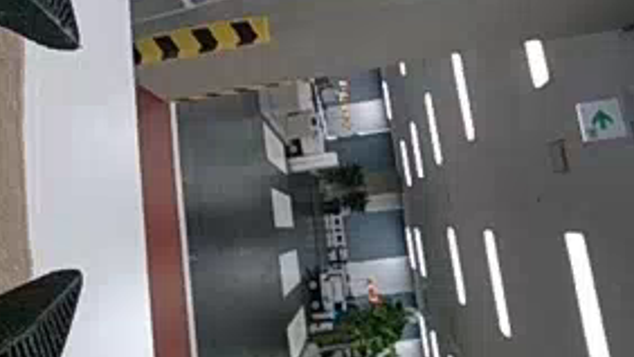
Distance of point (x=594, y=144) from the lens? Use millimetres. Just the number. 3428
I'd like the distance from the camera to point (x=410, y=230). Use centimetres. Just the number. 1075.2
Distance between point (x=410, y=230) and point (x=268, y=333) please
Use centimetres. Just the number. 592.6
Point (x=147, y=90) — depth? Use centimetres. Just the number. 278.9
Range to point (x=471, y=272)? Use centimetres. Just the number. 762.1
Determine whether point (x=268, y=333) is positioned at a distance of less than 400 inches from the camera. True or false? true
